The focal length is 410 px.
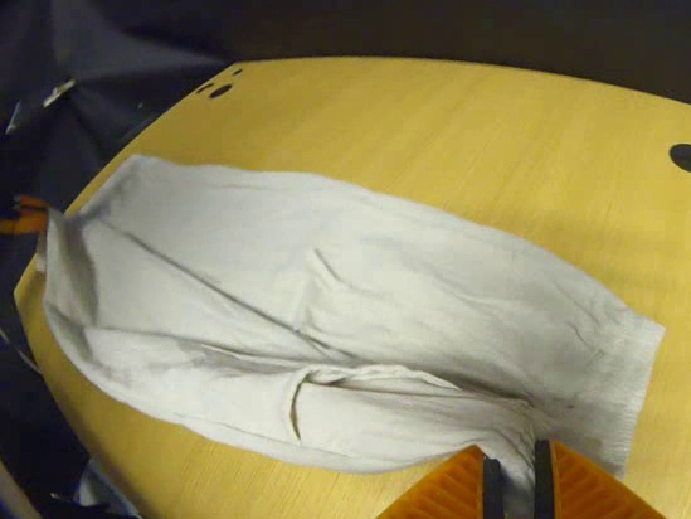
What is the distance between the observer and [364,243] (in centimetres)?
25.4

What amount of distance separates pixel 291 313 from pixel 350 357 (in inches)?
1.94

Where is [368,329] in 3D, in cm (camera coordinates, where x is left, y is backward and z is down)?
(-1.1, -22.0, 4.3)

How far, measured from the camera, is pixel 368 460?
0.558 feet

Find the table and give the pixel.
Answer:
[478, 135]

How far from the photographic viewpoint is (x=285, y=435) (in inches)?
7.40

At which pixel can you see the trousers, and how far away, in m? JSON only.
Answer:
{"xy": [327, 311], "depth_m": 0.235}

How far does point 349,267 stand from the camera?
246mm

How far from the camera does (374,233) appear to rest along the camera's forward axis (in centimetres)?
25.7

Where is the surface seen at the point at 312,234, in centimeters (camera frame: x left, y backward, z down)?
(2.3, -27.6, -1.8)

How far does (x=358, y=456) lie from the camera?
6.78 inches

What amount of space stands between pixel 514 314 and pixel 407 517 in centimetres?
14.1

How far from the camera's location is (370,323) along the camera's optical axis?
22.1 centimetres

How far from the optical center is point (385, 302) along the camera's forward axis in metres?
0.224
